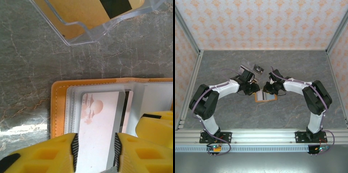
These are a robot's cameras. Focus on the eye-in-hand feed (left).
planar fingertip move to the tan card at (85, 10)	left 6mm, up 76mm
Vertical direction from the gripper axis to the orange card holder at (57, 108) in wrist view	up
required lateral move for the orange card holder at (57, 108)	left
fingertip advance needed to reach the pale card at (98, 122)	29mm
